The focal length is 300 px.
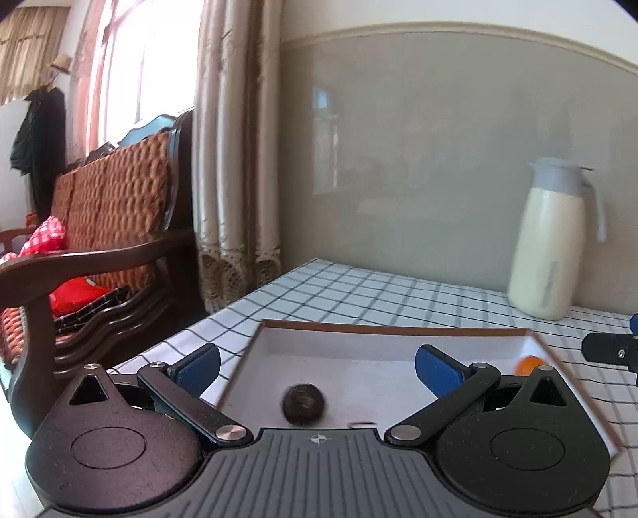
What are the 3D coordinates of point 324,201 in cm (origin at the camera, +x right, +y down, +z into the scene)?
(1.1, -17.1, 67.5)

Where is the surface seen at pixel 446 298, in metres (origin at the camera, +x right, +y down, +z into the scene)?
(0.228, 0.041, 0.502)

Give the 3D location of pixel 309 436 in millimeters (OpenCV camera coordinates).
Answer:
(-2, 36, 61)

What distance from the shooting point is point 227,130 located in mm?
565

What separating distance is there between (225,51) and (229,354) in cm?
62.5

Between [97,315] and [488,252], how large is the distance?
88.0cm

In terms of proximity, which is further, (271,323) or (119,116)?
(119,116)

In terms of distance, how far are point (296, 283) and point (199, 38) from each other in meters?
0.680

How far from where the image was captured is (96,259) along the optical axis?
0.473 metres

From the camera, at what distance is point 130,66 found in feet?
3.408

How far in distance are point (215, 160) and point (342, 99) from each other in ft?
1.030

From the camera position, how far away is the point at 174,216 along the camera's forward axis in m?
0.696

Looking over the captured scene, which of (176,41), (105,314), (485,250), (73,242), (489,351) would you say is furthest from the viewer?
(73,242)

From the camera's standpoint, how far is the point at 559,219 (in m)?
0.360

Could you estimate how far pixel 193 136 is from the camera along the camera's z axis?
61.5 cm

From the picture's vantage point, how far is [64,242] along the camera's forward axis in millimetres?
1085

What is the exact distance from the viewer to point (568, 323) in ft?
1.278

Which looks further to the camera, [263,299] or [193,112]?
[193,112]

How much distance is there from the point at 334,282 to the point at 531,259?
1.205 ft

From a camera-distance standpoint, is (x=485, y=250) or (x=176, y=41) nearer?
(x=485, y=250)

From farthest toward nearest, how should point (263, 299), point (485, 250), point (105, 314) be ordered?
point (105, 314)
point (485, 250)
point (263, 299)

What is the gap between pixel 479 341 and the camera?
31.0cm

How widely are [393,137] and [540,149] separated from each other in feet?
1.016
